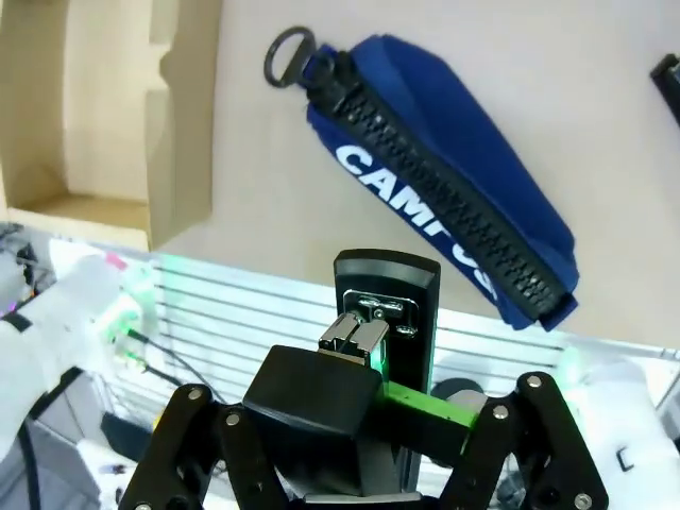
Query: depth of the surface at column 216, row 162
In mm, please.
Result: Roughly 291 mm.
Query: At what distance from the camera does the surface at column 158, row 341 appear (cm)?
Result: 56.9 cm, roughly.
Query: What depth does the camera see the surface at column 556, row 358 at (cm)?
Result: That's 44.9 cm.
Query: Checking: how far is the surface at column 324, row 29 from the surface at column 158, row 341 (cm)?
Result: Looks like 52.4 cm.
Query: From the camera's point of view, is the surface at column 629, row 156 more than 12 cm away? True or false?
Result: True
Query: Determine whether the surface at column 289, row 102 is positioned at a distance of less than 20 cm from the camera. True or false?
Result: False
